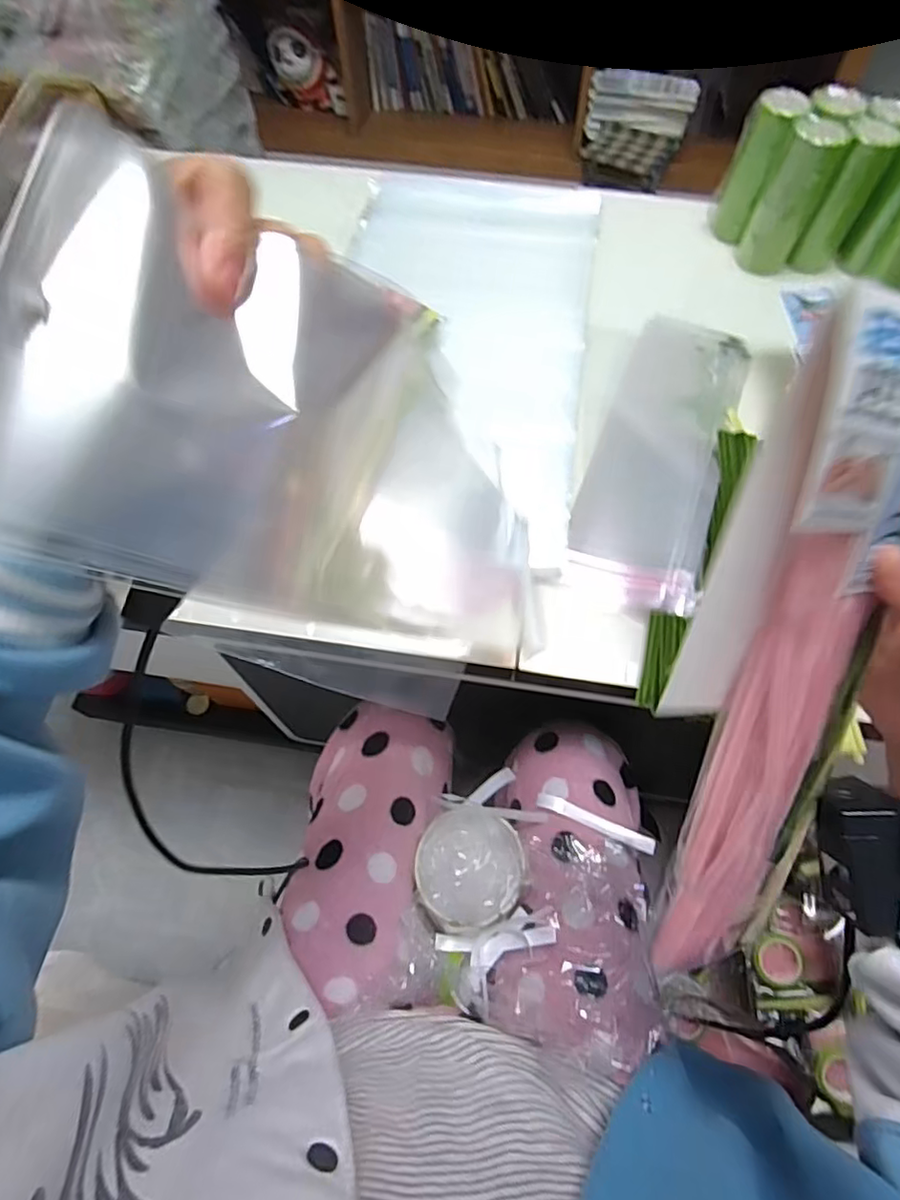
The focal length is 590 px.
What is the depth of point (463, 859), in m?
0.502
